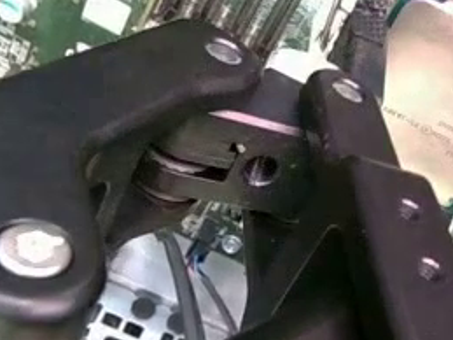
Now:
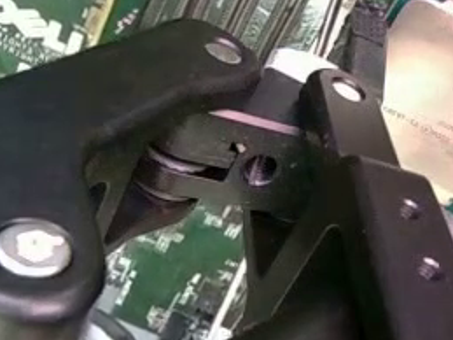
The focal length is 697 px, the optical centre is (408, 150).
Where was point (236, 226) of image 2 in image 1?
hidden
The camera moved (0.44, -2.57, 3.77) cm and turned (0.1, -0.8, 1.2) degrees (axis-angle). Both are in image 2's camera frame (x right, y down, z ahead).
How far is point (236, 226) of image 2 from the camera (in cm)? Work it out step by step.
In image 1: hidden, so can't triangulate
Depth ≈ 20.8 cm
